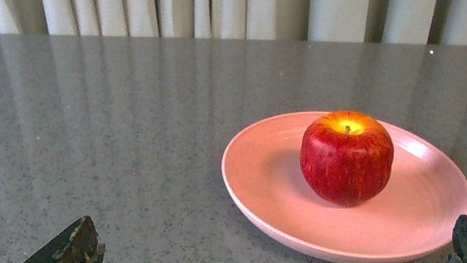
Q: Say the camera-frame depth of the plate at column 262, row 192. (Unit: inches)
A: Its depth is about 13.8in.
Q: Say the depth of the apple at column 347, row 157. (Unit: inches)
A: Its depth is about 11.9in.
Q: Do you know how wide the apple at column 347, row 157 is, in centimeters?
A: I'd say 6.7cm.
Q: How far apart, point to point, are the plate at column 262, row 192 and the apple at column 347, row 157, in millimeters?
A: Roughly 81mm.
